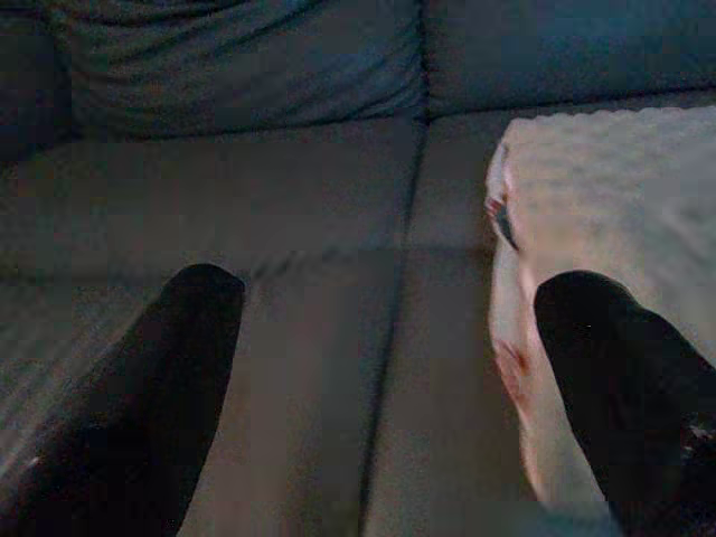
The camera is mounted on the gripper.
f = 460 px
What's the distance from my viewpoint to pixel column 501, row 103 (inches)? 20.2 in
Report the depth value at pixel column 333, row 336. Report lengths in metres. 0.261 m
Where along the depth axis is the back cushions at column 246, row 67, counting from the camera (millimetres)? 527 mm
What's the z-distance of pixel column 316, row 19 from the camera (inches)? 20.0 in
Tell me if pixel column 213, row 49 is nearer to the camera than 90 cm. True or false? true
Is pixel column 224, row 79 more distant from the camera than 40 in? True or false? false
